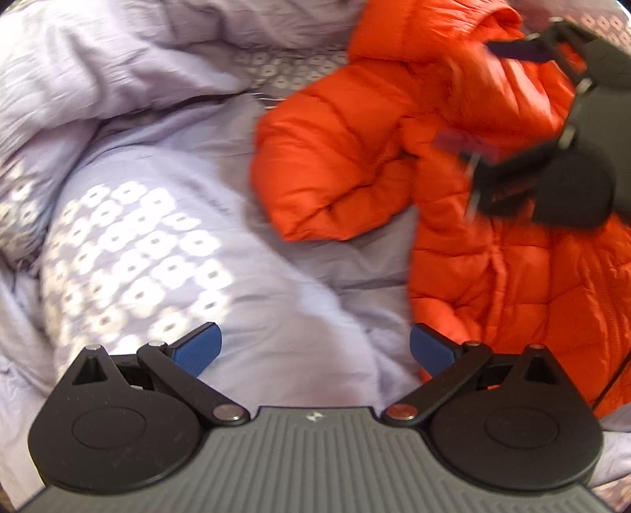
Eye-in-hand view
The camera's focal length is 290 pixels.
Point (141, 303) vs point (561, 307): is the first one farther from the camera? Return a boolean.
False
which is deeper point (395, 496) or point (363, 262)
Point (363, 262).
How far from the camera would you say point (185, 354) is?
Approx. 0.104 m.
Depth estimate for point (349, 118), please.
Approx. 0.234 m.
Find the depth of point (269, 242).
Approx. 0.239 m.
